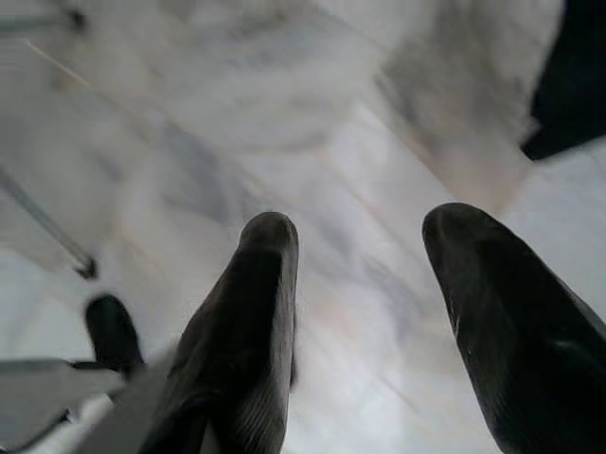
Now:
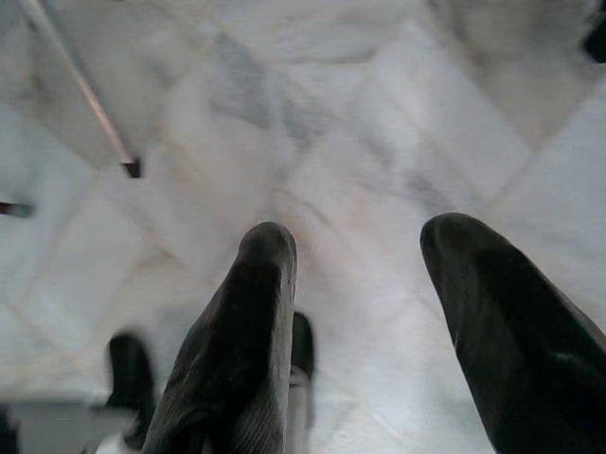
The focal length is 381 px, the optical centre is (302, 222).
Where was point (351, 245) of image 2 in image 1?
[315, 334]
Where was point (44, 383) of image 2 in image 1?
out of view
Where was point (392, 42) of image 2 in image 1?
[342, 126]
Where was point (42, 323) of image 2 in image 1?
out of view
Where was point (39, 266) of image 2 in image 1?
out of view
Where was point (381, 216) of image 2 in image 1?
[342, 303]
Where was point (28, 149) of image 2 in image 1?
out of view
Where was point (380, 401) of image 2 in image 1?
out of view
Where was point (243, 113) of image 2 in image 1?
[198, 206]
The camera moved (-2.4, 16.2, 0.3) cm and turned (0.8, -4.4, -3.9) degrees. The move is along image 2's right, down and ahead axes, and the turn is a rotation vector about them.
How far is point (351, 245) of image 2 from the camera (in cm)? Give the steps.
In image 1: (315, 334)
Lens distortion: small
Corrected for the turn = (315, 334) rotated by (-0.8, 4.4, 3.9) degrees = (337, 342)
Shift in y = 342 - 245 = 97 px
Pixels from centre = 342 - 222 = 120 px
Depth = (focal length * move down - pixels from centre * move ahead) / shift = (381 * 16.2 - 120 * 0.3) / 97 = (6172.2 - 36) / 97 = 6136.2 / 97 = 63.3 cm
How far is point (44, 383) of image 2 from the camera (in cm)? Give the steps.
In image 1: out of view, so can't triangulate
Depth by eye ≈ 65.0 cm
